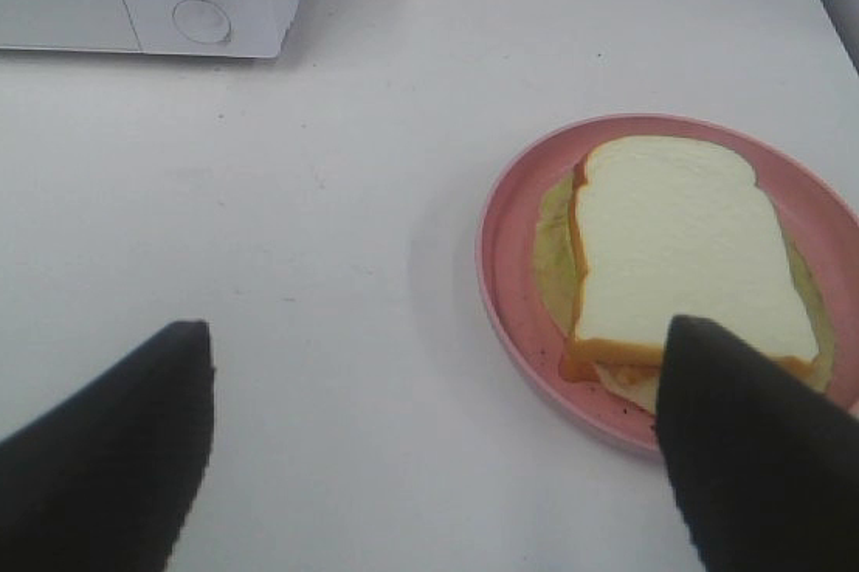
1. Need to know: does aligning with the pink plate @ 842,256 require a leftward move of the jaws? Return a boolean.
False
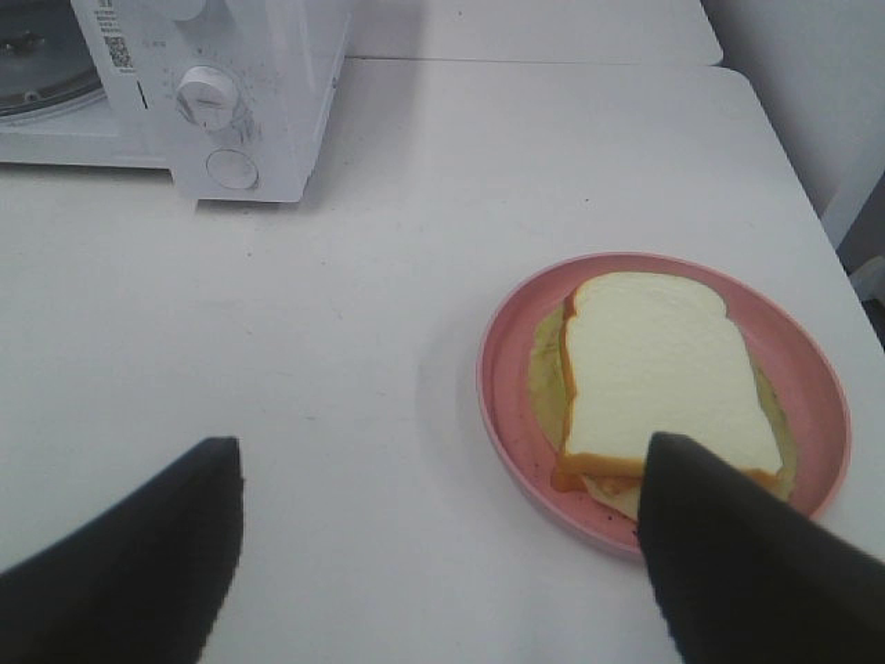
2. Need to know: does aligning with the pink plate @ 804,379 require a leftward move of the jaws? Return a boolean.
False
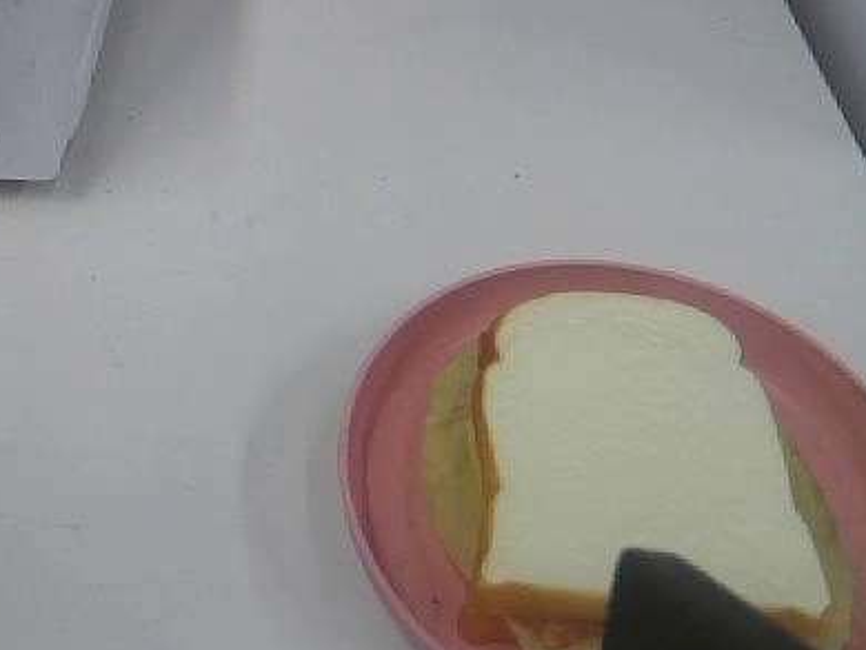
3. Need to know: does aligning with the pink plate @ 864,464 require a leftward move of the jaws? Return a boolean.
False
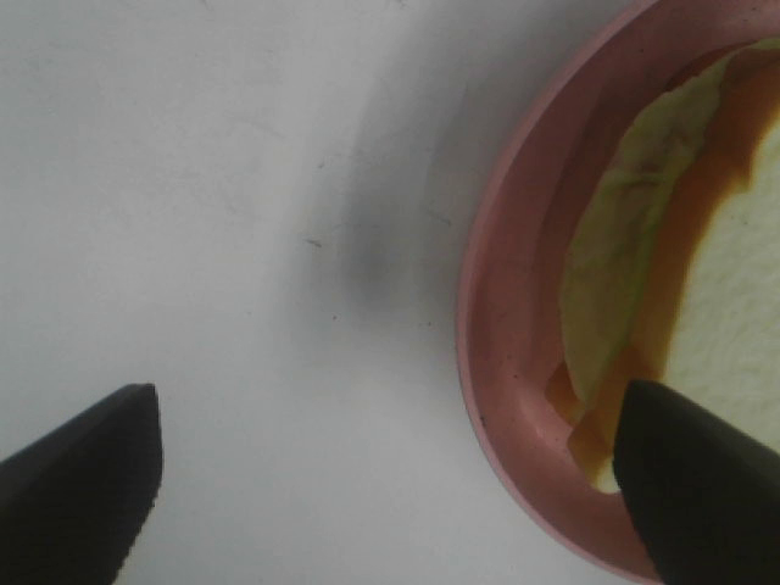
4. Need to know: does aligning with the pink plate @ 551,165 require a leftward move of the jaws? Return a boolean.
False
